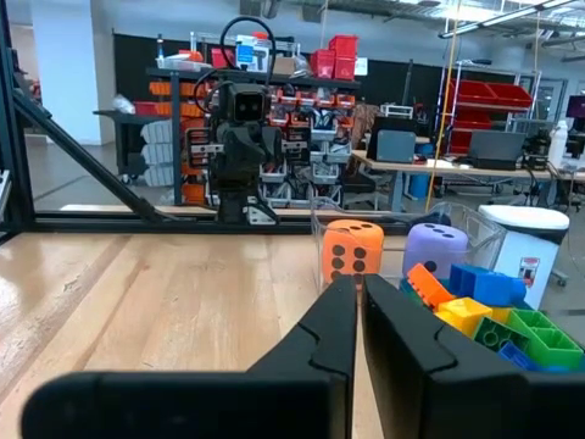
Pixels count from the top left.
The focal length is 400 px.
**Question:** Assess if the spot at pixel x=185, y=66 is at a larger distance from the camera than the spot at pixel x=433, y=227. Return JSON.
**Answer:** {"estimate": true}

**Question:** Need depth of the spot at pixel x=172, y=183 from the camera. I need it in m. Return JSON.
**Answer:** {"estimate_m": 2.76}

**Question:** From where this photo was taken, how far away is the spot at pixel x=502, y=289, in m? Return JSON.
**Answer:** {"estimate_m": 0.38}

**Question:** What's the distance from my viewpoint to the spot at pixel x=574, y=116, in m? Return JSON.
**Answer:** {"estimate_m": 4.39}

